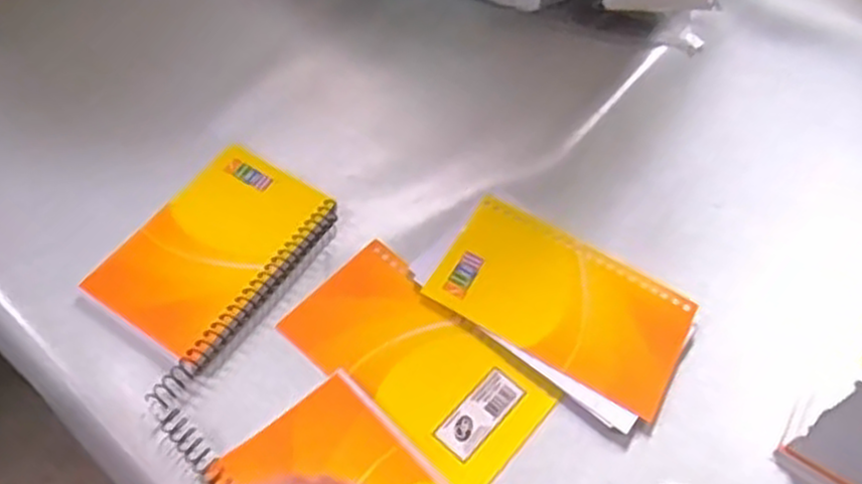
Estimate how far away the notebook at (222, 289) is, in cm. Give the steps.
Edge pixels: (80, 287), (336, 205)
Actual span: about 15.0 cm
Apparent span = sqrt((336 - 80)^2 + (287 - 205)^2) = 269 px
Focal length: about 780 px
Distance = focal length * actual span / apparent span = 780 * 15.0 / 269 = 43.5 cm
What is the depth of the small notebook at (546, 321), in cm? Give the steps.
Edge pixels: (445, 250), (674, 375)
Actual span: about 14.3 cm
Apparent span = sqrt((674 - 445)^2 + (375 - 250)^2) = 261 px
Distance = focal length * actual span / apparent span = 780 * 14.3 / 261 = 42.7 cm
